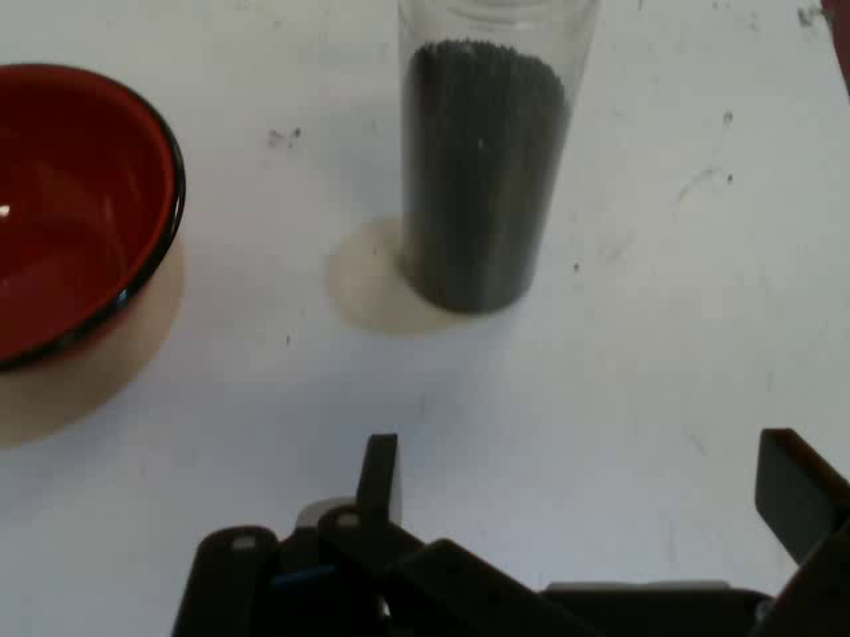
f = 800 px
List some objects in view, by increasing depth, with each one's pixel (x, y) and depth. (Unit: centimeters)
- clear jar: [490, 88]; 25.2 cm
- red bowl: [92, 177]; 38.3 cm

